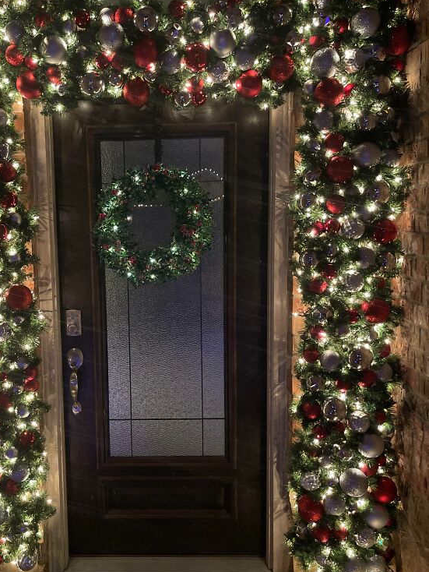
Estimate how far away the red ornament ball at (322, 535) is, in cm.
212.9
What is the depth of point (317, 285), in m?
2.033
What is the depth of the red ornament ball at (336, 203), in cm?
196.9
